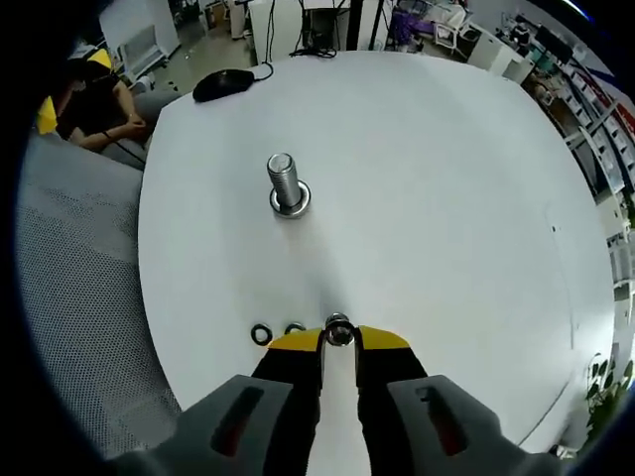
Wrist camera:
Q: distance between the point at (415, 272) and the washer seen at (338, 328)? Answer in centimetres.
About 9.8 cm, straight-line.
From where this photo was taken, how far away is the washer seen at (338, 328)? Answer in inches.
4.7 in, roughly.
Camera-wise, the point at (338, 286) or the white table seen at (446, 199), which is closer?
The point at (338, 286) is closer.
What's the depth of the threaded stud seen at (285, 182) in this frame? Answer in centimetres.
That's 14.0 cm.
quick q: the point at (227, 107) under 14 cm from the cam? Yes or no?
No.
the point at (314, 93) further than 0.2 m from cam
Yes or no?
Yes.
